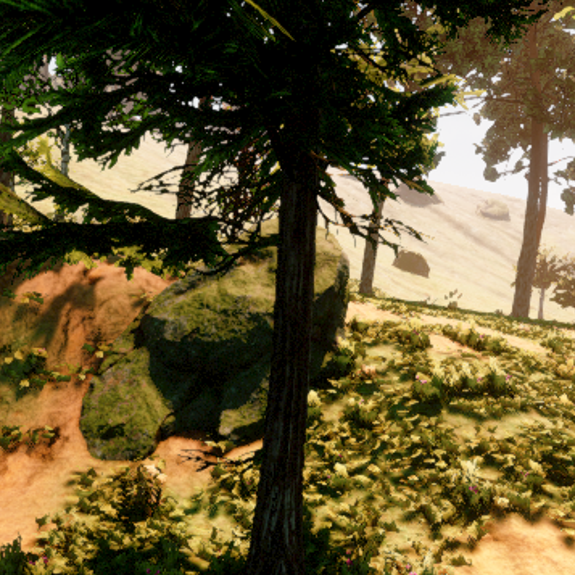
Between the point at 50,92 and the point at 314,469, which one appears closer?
the point at 50,92

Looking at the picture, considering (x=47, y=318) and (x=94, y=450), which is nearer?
(x=94, y=450)

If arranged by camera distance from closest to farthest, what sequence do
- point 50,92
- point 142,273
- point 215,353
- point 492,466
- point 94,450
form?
1. point 50,92
2. point 492,466
3. point 94,450
4. point 215,353
5. point 142,273

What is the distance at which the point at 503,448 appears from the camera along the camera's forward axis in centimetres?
794

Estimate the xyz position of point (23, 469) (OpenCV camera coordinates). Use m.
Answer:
(-4.18, 2.87, 7.75)

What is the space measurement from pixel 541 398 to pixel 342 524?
14.7ft

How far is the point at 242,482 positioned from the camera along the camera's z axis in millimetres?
7711

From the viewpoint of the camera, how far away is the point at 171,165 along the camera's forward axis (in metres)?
66.8

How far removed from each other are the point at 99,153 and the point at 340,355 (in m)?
7.00

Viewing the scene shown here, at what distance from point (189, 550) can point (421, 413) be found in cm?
450

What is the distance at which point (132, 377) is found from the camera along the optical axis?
9.37 m

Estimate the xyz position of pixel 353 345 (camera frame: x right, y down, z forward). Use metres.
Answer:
(1.27, 1.16, 10.37)

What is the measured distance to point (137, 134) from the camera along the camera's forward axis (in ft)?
13.9

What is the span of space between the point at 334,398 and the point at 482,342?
3.97 m

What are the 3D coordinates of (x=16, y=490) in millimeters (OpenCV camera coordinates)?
(-4035, 3021, 7294)

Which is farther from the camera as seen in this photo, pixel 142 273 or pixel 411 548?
pixel 142 273

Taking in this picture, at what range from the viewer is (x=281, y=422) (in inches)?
213

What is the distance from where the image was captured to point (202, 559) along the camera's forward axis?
6.12 meters

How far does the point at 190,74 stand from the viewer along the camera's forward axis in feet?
11.1

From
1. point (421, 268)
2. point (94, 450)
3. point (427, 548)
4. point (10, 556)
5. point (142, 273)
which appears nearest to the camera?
point (10, 556)

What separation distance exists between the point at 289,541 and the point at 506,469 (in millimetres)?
3848

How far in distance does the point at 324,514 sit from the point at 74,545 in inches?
128

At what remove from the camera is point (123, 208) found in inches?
211
